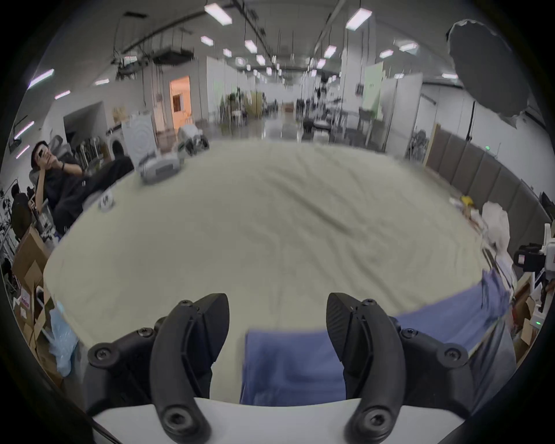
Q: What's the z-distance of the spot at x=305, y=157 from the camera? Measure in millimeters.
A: Roughly 687 millimeters from the viewpoint.
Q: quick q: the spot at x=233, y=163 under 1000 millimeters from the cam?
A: Yes.
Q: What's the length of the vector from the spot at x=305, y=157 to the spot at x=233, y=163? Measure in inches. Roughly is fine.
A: approx 12 inches
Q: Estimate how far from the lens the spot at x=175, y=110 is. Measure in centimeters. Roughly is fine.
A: Close to 490 centimeters.
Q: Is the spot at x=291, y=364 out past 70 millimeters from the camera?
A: Yes.
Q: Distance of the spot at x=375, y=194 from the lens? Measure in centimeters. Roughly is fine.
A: Looks like 46 centimeters.
